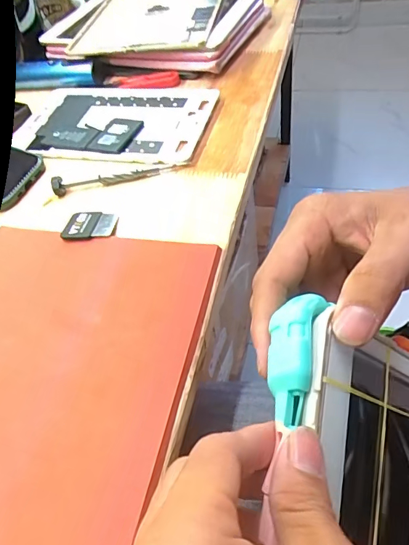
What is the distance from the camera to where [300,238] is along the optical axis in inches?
8.42

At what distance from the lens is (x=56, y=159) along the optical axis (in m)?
0.424

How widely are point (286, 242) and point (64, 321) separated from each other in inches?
6.45

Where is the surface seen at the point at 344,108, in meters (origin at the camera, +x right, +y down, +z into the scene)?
(0.511, -0.601, 1.573)

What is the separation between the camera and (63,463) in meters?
0.236

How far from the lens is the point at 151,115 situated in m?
0.444

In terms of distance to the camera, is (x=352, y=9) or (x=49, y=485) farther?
(x=352, y=9)

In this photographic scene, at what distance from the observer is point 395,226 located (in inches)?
7.68

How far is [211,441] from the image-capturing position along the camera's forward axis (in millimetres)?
150

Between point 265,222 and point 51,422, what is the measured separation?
2.931 feet

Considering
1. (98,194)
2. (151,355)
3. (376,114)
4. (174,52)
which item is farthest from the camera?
(376,114)

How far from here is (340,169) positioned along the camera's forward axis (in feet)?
5.222

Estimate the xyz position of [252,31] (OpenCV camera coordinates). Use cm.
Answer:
(5.8, -29.1, 51.8)

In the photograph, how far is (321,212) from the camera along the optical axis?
0.215 meters

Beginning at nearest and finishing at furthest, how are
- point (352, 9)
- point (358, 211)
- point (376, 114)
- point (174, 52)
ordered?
point (358, 211) < point (174, 52) < point (376, 114) < point (352, 9)

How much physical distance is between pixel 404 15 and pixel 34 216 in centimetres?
198.6

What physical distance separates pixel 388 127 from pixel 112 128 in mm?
1404

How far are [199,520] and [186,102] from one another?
16.50 inches

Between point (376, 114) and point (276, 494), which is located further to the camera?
point (376, 114)

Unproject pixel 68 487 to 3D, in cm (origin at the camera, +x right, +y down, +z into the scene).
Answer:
(-7.2, 11.4, 22.8)

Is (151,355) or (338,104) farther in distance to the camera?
(338,104)

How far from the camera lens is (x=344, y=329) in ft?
0.600

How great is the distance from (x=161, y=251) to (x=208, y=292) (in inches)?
2.03
